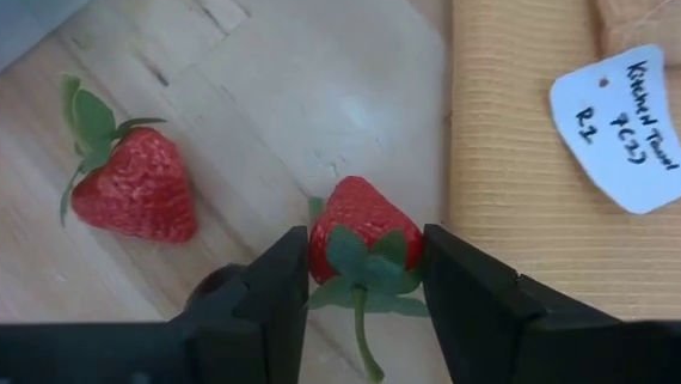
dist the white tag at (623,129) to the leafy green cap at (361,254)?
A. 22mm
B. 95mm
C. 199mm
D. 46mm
B. 95mm
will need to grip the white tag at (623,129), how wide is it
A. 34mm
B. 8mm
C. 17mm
A. 34mm
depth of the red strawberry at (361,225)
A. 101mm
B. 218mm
A. 101mm
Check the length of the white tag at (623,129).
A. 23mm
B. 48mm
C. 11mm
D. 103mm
B. 48mm
